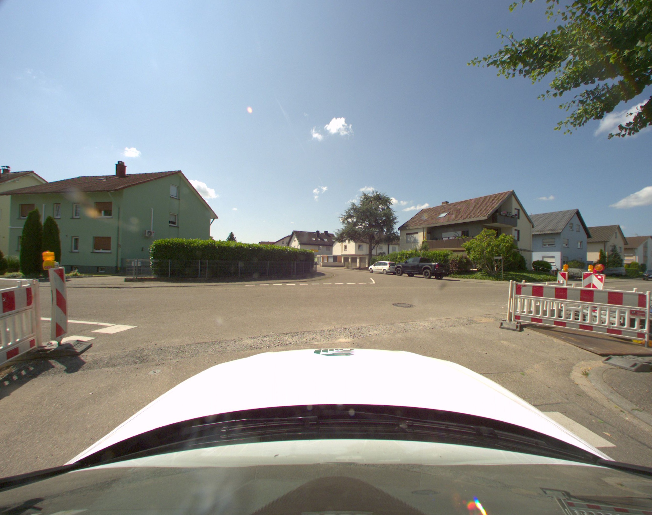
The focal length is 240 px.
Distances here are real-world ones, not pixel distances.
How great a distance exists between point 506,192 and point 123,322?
38.2 metres

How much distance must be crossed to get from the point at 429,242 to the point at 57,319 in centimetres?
3535

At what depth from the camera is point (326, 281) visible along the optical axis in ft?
55.4

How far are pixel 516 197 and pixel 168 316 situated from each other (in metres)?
38.2

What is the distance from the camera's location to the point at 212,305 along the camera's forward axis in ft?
23.6

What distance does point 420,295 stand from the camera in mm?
10058

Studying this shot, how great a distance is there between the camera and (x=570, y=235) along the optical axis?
127 feet

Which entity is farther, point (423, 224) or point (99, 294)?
point (423, 224)

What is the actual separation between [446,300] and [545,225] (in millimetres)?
44032

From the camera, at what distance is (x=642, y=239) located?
195 ft

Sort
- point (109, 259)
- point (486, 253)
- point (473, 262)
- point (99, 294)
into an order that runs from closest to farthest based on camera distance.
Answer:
point (99, 294) < point (109, 259) < point (486, 253) < point (473, 262)

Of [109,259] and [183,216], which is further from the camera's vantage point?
[183,216]

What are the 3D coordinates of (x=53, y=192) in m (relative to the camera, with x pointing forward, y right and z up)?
(19.10, -21.71, 4.89)

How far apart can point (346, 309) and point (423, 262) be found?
1883 cm

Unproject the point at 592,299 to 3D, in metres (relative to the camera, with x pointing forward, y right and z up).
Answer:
(5.23, 5.60, -0.91)

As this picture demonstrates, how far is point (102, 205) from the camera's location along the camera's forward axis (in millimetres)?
19364

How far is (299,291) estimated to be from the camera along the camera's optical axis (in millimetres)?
10660

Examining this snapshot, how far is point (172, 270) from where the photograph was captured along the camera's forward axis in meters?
14.6

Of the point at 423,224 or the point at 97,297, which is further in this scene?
the point at 423,224

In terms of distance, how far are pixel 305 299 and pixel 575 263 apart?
46.8 metres

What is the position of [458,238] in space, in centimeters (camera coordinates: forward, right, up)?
(3026, 1582, 210)

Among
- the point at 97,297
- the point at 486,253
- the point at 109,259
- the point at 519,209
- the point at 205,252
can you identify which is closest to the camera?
the point at 97,297

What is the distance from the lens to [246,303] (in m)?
7.64
